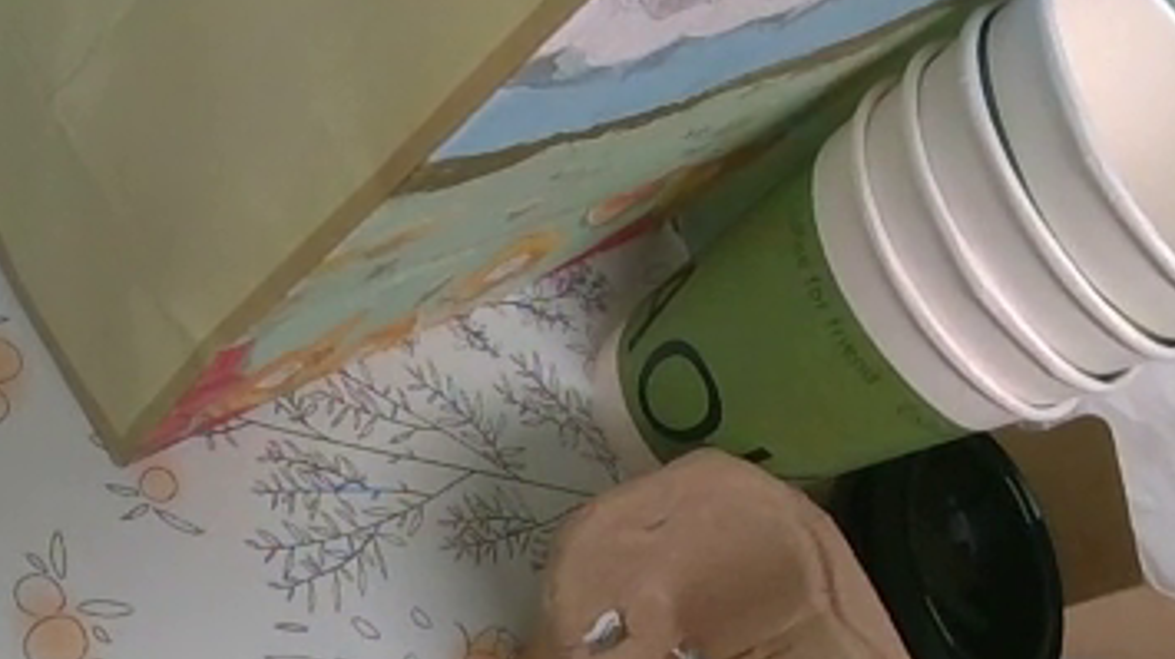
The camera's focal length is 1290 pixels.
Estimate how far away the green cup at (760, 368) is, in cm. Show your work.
Physical size: about 6.3 cm
Opposite edges: (695, 263), (826, 474)
Apparent size = sqrt((826 - 695)^2 + (474 - 263)^2) = 248 px
Distance from the camera = focal length * physical size / apparent size = 1290 * 6.3 / 248 = 32.8 cm
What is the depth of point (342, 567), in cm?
29.9
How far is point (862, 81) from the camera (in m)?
0.308
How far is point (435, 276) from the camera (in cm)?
27.3
